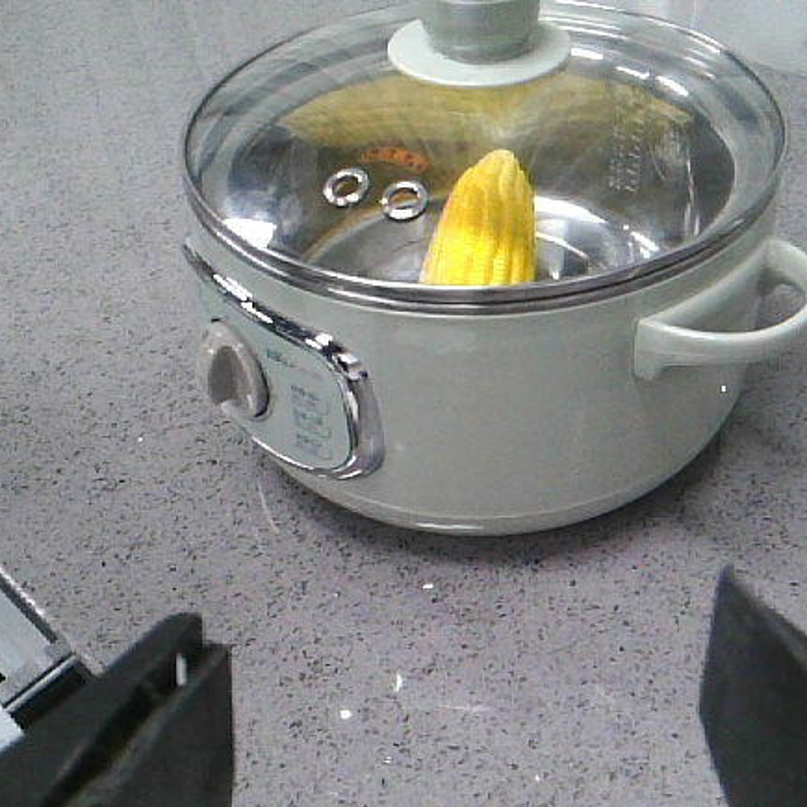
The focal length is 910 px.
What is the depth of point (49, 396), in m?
0.478
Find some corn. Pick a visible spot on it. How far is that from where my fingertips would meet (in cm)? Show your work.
Where the fingertips would meet: at (466, 674), depth: about 11.7 cm
Corn: at (481, 221), depth: about 40.7 cm
Forward = object depth - fingertip depth = 40.7 - 11.7 = 29.0 cm
Right of the fingertips: about 1.4 cm
Down from the fingertips: about -12.2 cm
Straight-line distance = sqrt(forward^2 + right^2 + down^2) = sqrt(29.0^2 + 1.4^2 + (-12.2)^2) = 31.5 cm
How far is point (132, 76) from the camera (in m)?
0.747
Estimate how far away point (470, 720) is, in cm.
34.0
